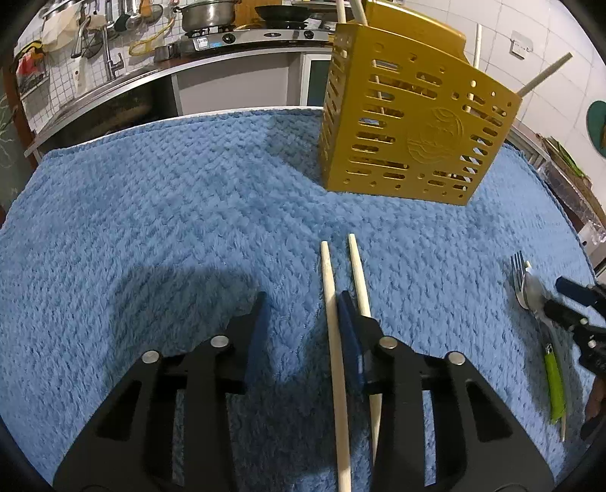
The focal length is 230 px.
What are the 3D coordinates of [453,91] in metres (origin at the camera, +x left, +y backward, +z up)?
(-0.101, -0.108, 0.101)

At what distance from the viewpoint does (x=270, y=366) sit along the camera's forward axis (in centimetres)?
10.4

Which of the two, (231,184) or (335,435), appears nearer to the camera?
(335,435)

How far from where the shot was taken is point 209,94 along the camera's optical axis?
0.756 m

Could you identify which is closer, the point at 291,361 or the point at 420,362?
the point at 420,362

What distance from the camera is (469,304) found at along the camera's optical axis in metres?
0.132

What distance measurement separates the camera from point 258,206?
0.544 feet

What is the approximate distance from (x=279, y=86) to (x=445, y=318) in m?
1.174

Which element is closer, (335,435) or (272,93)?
(335,435)

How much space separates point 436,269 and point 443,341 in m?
0.054

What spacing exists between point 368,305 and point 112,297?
6.34 inches

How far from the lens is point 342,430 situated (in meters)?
0.084

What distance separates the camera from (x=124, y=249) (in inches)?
5.25

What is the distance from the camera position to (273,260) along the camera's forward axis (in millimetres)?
141

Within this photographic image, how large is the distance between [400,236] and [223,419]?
0.516ft

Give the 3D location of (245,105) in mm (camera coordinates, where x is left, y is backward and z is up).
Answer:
(261, -921, 621)

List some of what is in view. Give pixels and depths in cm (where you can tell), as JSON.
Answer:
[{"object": "kitchen counter", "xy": [235, 56], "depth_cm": 64.8}, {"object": "steel pot", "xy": [206, 14]}, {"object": "thick blue quilted blanket", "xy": [170, 211], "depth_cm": 15.6}, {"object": "yellow slotted utensil holder", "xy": [409, 139], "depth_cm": 14.5}, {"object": "gas stove", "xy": [249, 36]}, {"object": "black pan", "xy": [286, 11]}]

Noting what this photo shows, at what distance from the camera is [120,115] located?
1.861 ft
